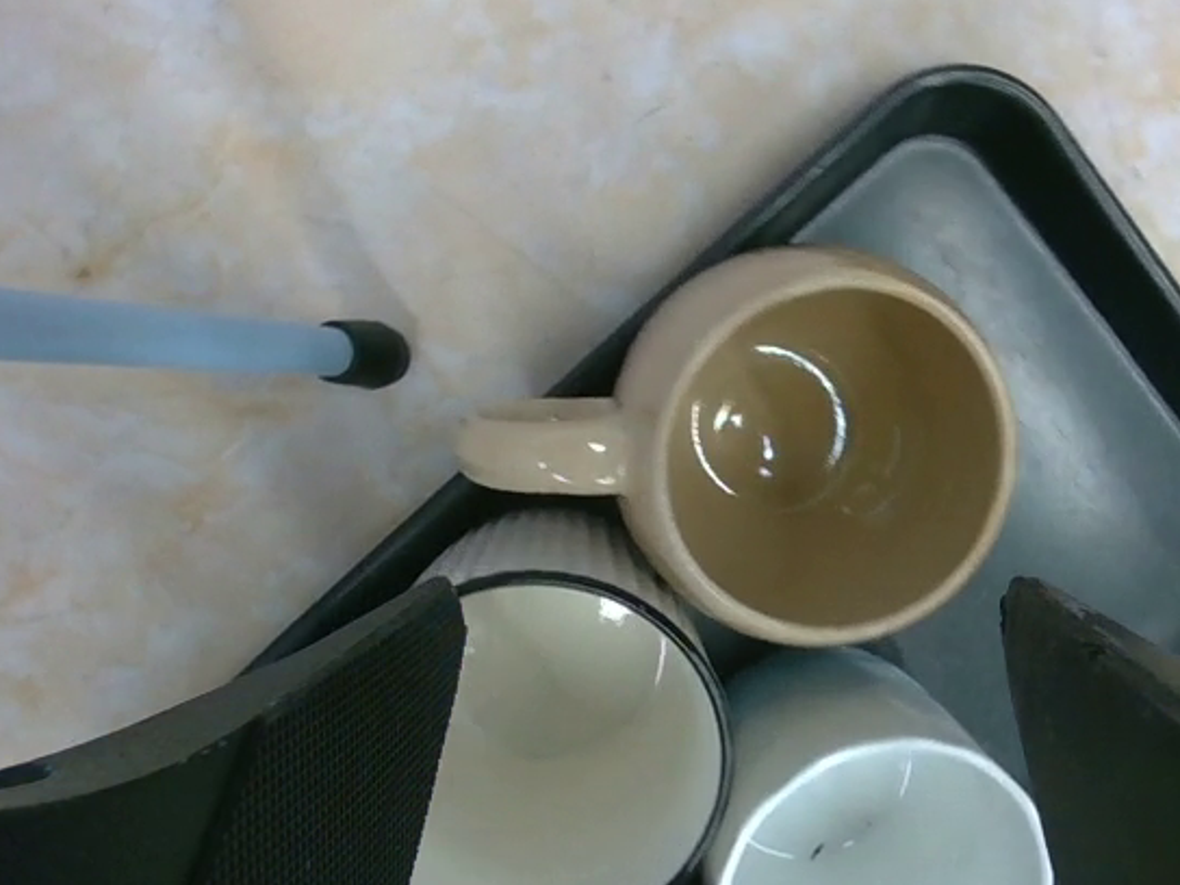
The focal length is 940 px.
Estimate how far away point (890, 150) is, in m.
0.29
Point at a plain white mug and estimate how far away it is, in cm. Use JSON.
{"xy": [879, 877], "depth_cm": 29.7}
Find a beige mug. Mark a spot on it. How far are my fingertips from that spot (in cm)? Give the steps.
Where the fingertips would meet: pixel (731, 603), depth: about 14.9 cm
Beige mug: pixel (794, 443), depth: about 29.6 cm
Ahead = object depth - fingertip depth = 29.6 - 14.9 = 14.7 cm
Right of the fingertips: about 2.0 cm
Down from the fingertips: about -3.1 cm
Total distance = sqrt(ahead^2 + right^2 + down^2) = sqrt(14.7^2 + 2.0^2 + (-3.1)^2) = 15.2 cm
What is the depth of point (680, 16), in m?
0.28
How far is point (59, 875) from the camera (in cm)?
6.1
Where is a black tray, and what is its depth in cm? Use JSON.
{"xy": [1172, 512], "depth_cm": 32.5}
